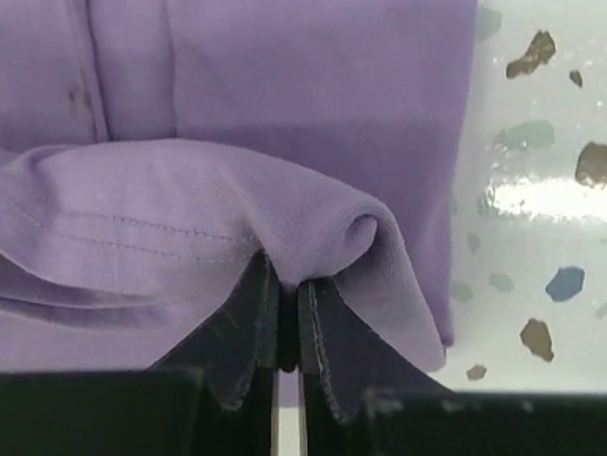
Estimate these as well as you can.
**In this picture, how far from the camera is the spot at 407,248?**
23.5 cm

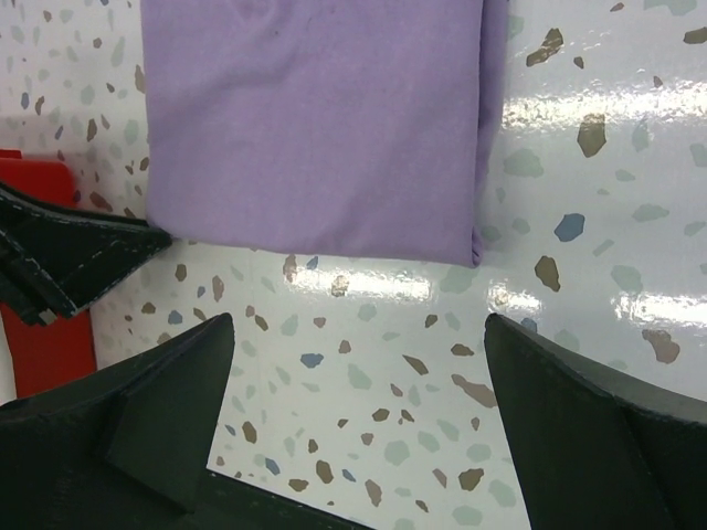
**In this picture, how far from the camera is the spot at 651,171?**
19.9 cm

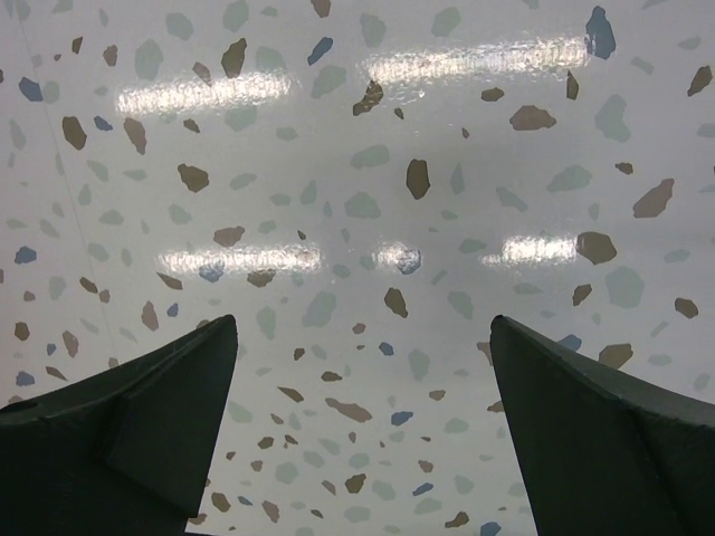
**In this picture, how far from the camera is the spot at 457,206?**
23.1 cm

